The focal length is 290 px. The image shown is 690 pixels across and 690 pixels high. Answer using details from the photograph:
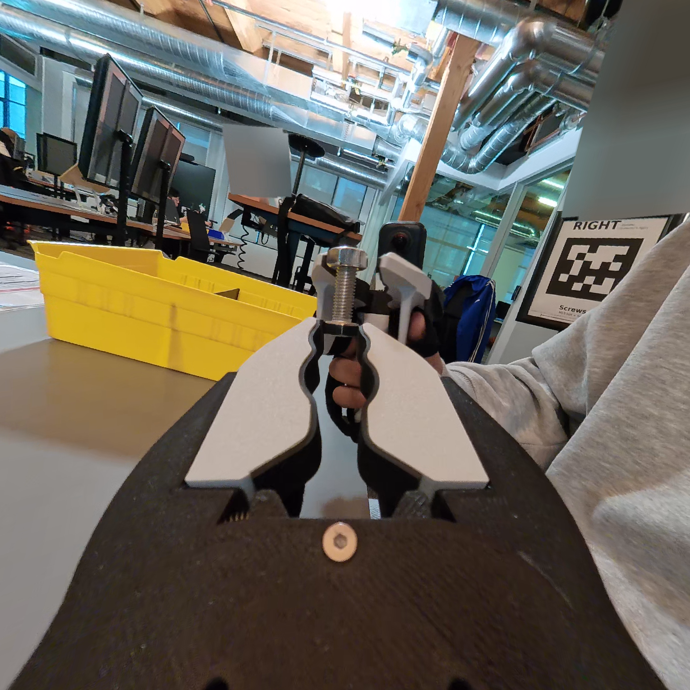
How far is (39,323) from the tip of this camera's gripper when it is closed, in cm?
42.0

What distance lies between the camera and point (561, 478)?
0.815 feet

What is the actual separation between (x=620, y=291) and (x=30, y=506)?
479 mm

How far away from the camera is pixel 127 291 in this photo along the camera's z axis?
0.298 metres

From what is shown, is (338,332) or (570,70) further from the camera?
(570,70)

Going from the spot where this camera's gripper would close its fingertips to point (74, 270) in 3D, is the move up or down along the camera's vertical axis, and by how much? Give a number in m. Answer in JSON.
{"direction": "up", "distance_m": 0.065}

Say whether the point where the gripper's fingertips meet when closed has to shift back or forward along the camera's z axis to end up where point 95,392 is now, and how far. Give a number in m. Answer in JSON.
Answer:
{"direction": "forward", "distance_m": 0.117}

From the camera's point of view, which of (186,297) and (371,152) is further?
(371,152)

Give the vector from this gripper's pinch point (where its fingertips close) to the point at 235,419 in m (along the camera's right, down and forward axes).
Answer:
(-0.028, 0.029, -0.066)

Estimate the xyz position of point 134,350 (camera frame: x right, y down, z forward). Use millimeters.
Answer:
(-236, 6, 325)

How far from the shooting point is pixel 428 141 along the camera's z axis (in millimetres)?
2536

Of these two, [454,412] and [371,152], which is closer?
[454,412]

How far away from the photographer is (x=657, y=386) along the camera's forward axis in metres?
0.212

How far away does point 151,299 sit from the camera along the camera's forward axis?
30.1 cm

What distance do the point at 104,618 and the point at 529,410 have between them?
378 mm

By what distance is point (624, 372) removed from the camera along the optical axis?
0.776 feet

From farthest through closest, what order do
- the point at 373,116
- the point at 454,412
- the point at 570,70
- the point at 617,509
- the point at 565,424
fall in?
the point at 373,116 → the point at 570,70 → the point at 565,424 → the point at 617,509 → the point at 454,412

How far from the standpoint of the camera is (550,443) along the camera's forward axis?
12.34 inches

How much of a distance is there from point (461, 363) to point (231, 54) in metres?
5.297

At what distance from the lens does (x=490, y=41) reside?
6.697 feet

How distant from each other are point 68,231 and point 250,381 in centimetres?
644.2

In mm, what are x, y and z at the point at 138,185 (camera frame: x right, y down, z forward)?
(-800, -618, 1122)

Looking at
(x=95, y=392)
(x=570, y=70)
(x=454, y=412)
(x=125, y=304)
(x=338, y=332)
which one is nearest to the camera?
(x=454, y=412)

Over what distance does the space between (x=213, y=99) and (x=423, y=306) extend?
609.6cm

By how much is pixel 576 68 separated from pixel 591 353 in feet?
8.690

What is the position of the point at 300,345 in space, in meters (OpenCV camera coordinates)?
(-0.016, 0.000, 0.108)

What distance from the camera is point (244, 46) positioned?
149.91 inches
